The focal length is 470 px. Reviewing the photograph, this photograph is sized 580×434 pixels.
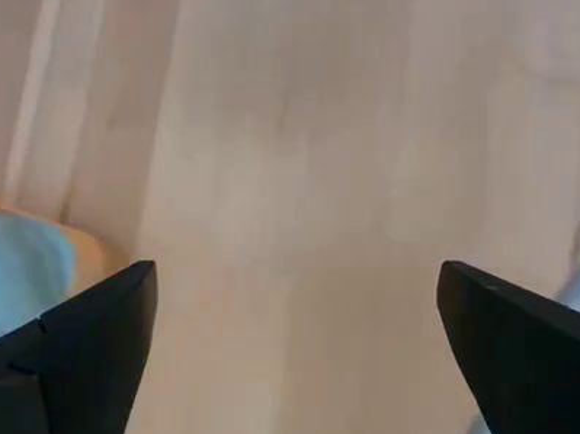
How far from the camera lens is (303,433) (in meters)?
0.253

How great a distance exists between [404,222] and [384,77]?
0.084 meters

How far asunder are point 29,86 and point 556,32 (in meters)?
0.313

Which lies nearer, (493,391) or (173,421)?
(493,391)

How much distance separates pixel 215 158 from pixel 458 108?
14.0 centimetres

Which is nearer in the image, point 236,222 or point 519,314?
point 519,314

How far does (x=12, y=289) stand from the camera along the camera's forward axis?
0.717 feet

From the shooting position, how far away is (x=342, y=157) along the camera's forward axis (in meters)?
0.269

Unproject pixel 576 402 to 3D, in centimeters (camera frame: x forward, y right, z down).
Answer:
(6.8, 3.9, 2.5)

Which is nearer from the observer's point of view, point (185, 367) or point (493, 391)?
point (493, 391)

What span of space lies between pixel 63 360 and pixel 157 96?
0.239 meters

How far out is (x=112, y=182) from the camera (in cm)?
27.2

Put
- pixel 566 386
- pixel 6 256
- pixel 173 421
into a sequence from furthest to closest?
pixel 173 421 → pixel 6 256 → pixel 566 386

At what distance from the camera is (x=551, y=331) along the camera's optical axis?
0.076 metres

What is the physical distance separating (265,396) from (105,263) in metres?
0.118

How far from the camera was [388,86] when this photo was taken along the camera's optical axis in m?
0.273

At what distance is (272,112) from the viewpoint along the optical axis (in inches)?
10.77

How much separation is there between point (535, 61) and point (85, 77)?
264mm

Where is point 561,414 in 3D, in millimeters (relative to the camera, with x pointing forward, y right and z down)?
(70, 38, 28)

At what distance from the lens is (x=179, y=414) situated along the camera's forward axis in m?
0.256

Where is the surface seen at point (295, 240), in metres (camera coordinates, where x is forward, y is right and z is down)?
(0.265, 0.003, 0.013)

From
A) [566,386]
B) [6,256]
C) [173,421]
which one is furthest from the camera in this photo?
[173,421]

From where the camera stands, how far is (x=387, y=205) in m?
0.266
